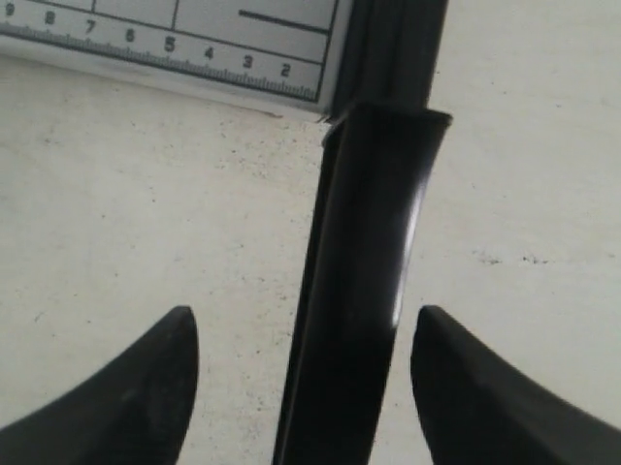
So how far is the surface at (x=228, y=116) from the surface at (x=230, y=177)?
roughly 2.1 cm
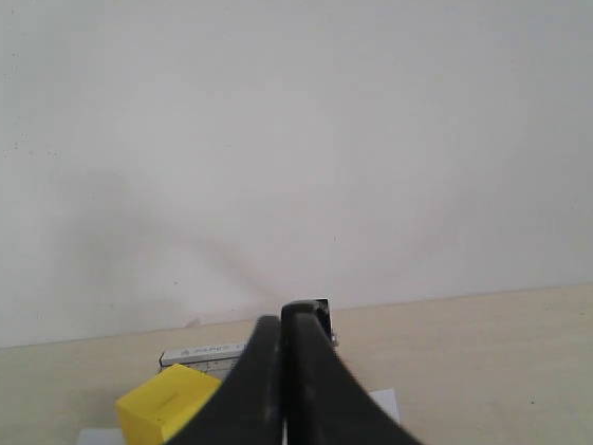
So how far is the surface at (x=518, y=256) from the surface at (x=457, y=242)?
roughly 7.7 cm
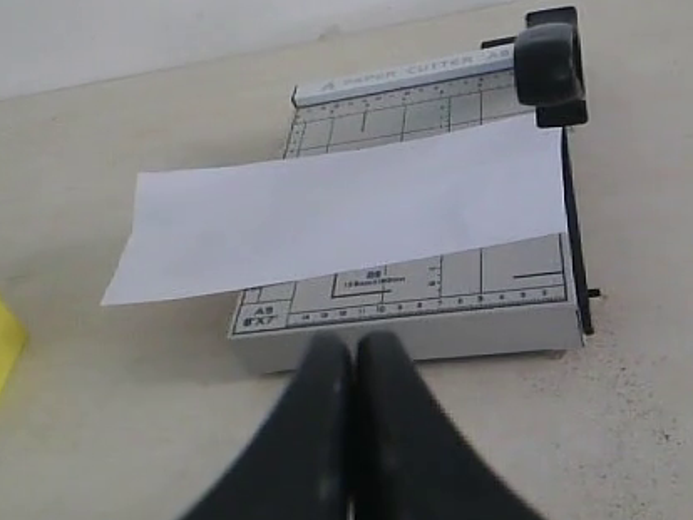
So how far is the surface at (x=687, y=74) from the surface at (x=409, y=460)?
roughly 50.4 cm
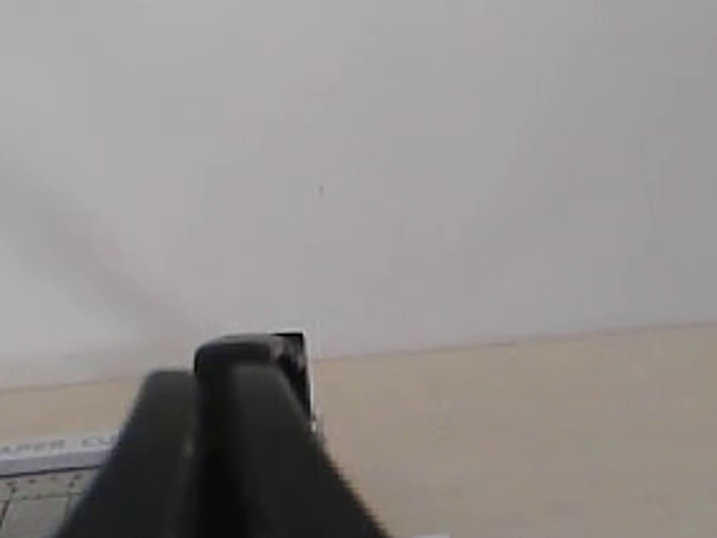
So how far is the surface at (x=629, y=107) from the surface at (x=645, y=140)?
roughly 2.0 cm
